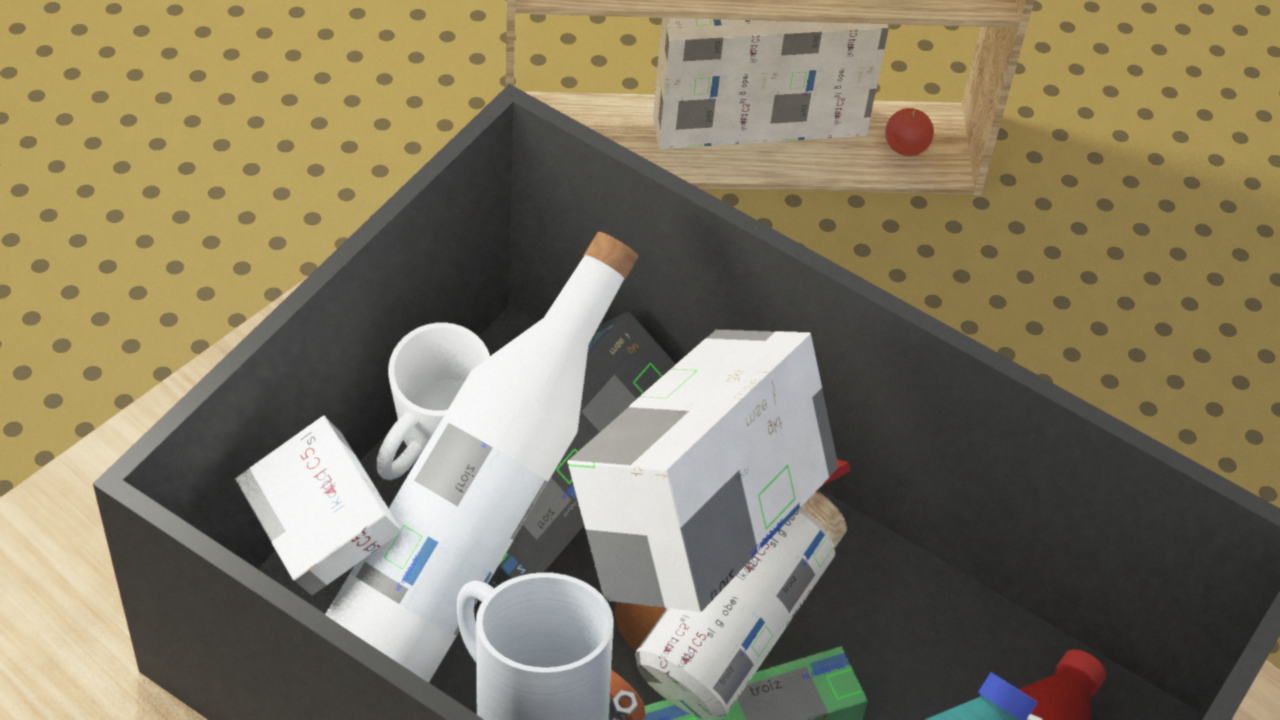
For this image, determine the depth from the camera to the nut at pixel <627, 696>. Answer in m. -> 1.34 meters.
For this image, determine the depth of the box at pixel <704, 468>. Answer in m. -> 1.23 meters.
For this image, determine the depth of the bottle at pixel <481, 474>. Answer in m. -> 1.34 meters.
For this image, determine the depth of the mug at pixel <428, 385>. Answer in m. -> 1.50 meters.
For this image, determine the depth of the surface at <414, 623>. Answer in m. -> 1.33 meters.
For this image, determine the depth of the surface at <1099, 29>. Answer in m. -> 3.20 meters.
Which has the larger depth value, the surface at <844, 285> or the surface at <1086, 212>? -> The surface at <1086, 212>.
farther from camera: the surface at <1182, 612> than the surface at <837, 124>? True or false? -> False.
